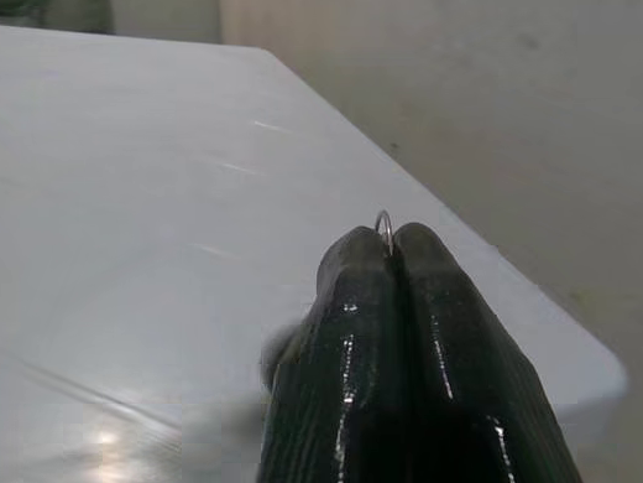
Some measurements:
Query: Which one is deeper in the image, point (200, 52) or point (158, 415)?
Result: Point (200, 52) sits farther back.
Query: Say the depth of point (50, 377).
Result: It's roughly 19.6 cm from the lens.
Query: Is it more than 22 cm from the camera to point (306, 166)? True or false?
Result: true
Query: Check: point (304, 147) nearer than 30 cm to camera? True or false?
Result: false
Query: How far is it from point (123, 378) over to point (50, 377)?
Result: Looks like 2.7 cm.
